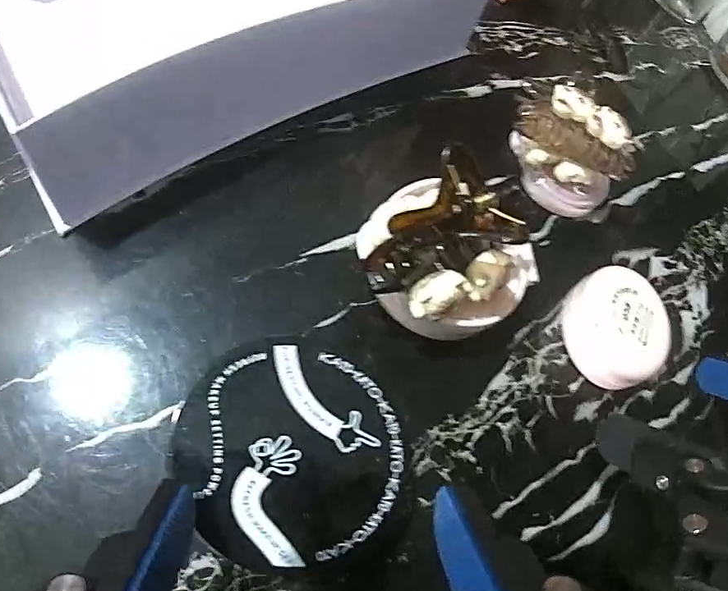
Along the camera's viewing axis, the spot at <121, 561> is 7.3 centimeters out.
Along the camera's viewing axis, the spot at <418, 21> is 20.5 centimeters out.
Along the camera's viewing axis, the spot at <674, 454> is 13.4 centimeters out.
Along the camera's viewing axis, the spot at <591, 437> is 18.7 centimeters out.
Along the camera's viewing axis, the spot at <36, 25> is 20.4 centimeters out.
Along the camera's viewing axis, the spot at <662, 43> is 34.5 centimeters out.
